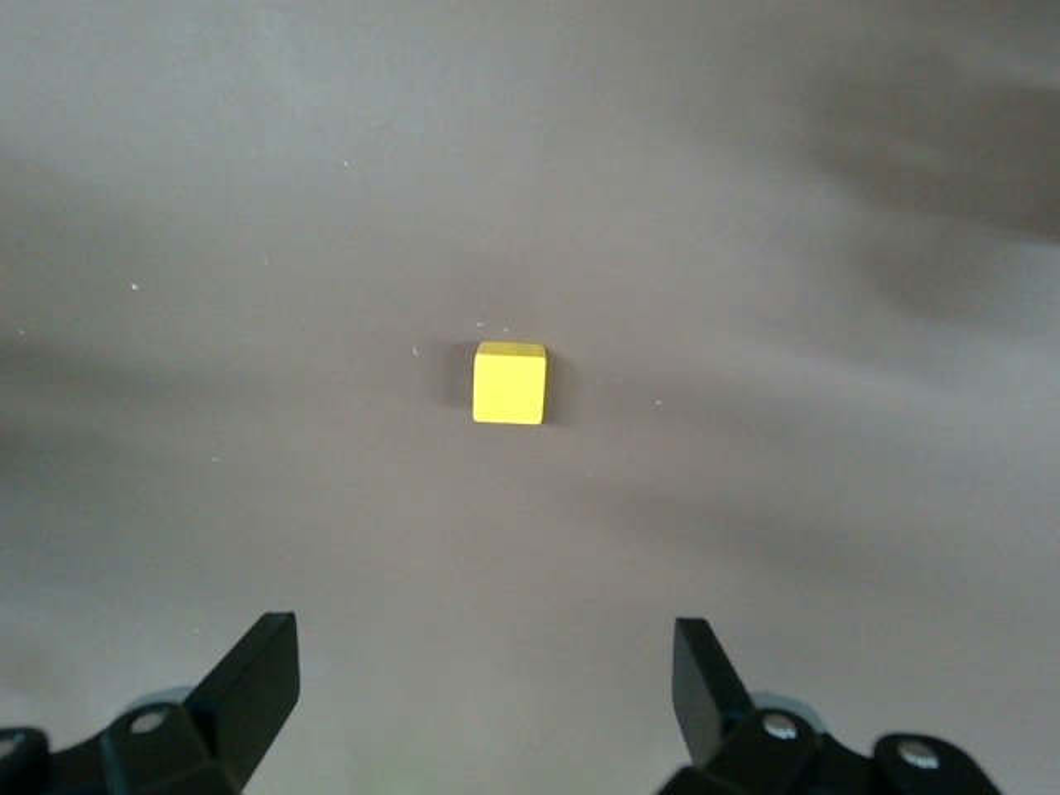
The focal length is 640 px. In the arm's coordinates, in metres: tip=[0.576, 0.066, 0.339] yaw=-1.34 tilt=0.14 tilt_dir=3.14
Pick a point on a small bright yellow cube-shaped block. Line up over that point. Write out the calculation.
Small bright yellow cube-shaped block: at (509, 381)
Where the gripper would land: (527, 382)
Offset right in the picture ~ -0.013 m
Offset up in the picture ~ 0.000 m
Picture right, in the arm's axes = (cos(yaw), sin(yaw)) = (cos(-1.34), sin(-1.34)) = (0.229, -0.973)
Picture up, in the arm's axes = (-sin(yaw), cos(yaw)) = (0.973, 0.229)
Move = offset right * picture right + offset up * picture up = -0.013 * (0.229, -0.973) + 0.000 * (0.973, 0.229) = (-0.003, 0.013) m
New position = tip + move = (0.576, 0.066) + (-0.003, 0.013) = (0.573, 0.079) m
Distance to move = sqrt((-0.003)**2 + 0.013**2) = 0.013 m
Already lined up (within 0.02 m)? 0.013 < 0.02, so yes
